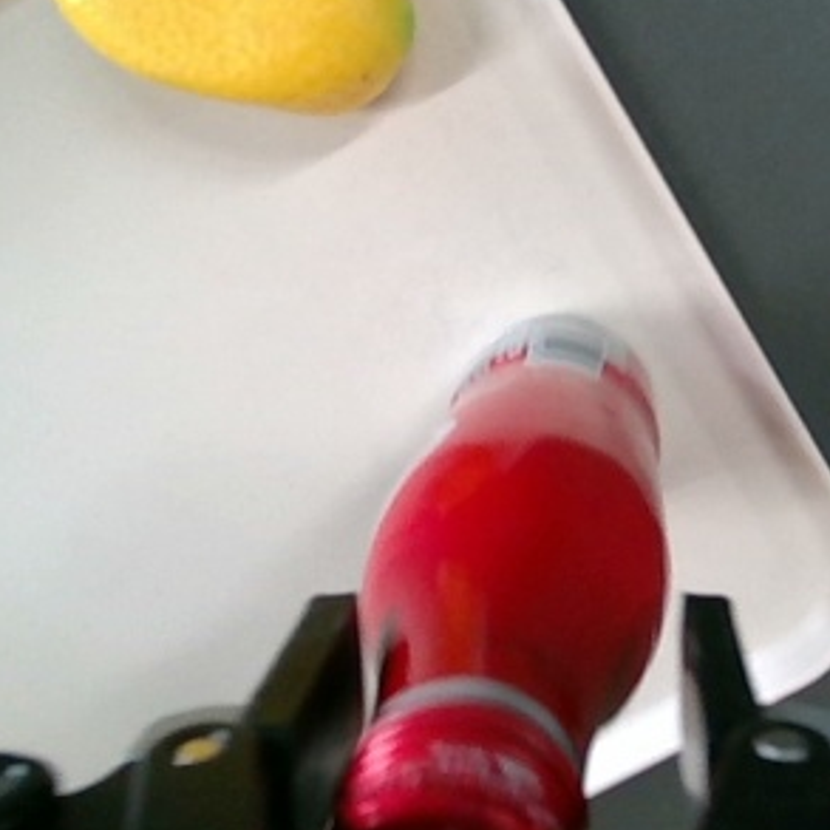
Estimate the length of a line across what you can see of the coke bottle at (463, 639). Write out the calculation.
Physical span ≈ 4.1 cm
Endpoints: (360, 625), (646, 664)
Span in pixels = √((646 − 360)² + (664 − 625)²) = 289 px
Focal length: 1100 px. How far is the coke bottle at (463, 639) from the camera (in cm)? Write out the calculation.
Distance = focal length × physical span / span in pixels = 1100 × 4.1 / 289 = 15.6 cm
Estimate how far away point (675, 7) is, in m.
0.271
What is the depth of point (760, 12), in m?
0.271
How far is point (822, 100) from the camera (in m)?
0.274
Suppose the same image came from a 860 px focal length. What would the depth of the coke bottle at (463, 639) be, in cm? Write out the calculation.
Distance = focal length × physical span / span in pixels = 860 × 4.1 / 289 = 12.2 cm
